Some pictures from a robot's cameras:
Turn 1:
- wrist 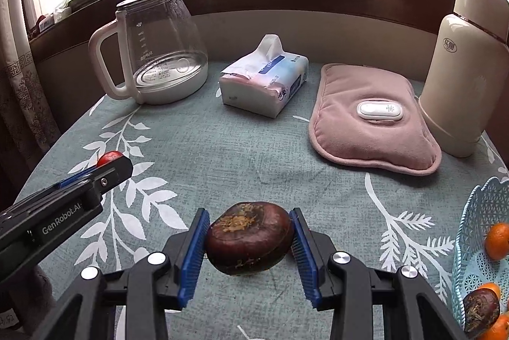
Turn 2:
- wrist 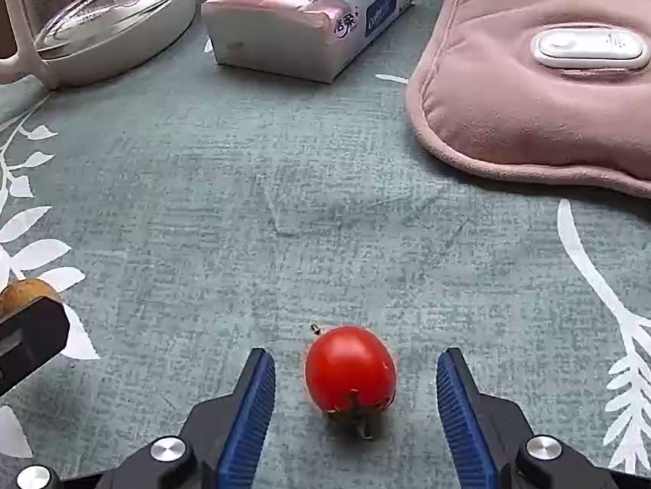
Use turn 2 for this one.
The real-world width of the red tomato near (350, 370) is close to 2.5 cm.
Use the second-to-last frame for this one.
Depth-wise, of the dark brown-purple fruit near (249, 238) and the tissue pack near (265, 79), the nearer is the dark brown-purple fruit.
